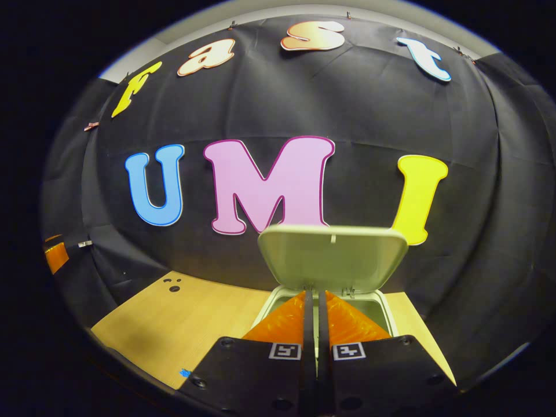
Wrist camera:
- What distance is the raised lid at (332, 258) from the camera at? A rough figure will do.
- around 21cm
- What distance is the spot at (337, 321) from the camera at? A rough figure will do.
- around 9cm
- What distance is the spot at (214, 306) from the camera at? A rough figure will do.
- around 59cm
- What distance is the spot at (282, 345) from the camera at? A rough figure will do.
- around 6cm
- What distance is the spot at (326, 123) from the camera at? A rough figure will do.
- around 40cm
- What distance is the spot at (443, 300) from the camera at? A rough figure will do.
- around 44cm
